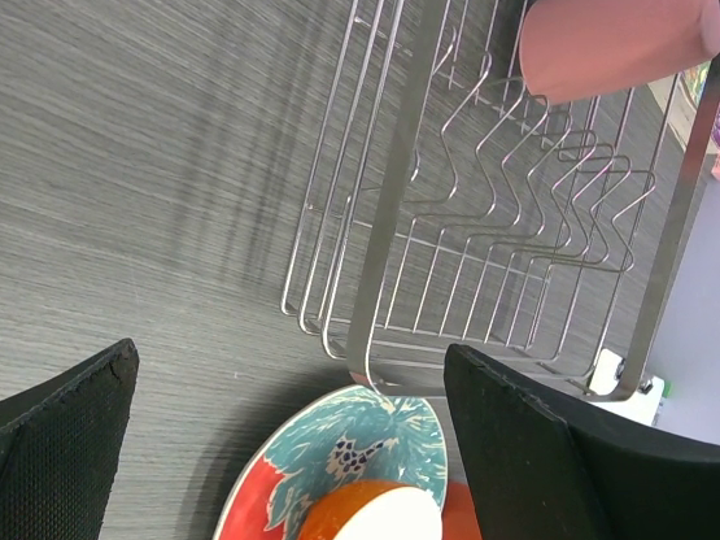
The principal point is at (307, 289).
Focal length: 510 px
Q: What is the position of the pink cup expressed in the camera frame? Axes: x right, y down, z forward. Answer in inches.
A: (8.1, -6.4, 12.4)
